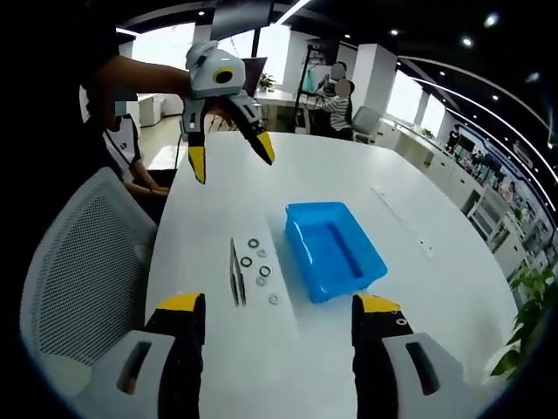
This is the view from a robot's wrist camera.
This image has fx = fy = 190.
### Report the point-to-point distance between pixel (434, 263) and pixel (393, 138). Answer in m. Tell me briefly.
I'd say 3.065 meters.

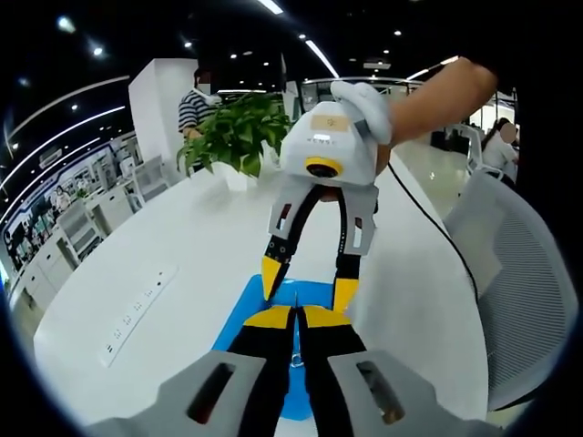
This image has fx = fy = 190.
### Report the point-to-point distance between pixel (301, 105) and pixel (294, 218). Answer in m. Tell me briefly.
I'd say 1.905 meters.

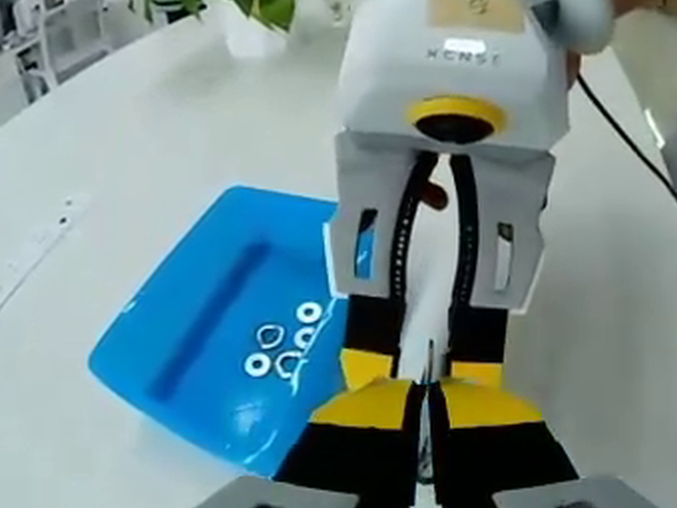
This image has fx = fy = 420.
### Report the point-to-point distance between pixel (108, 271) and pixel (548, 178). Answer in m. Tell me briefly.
I'd say 0.342 meters.

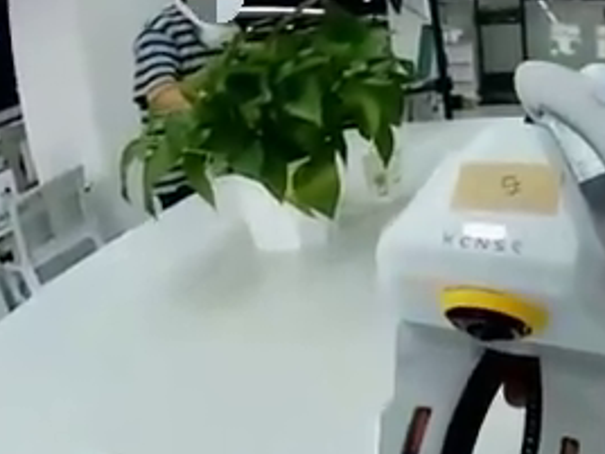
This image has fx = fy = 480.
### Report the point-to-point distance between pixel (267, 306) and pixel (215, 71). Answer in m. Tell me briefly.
I'd say 0.323 meters.

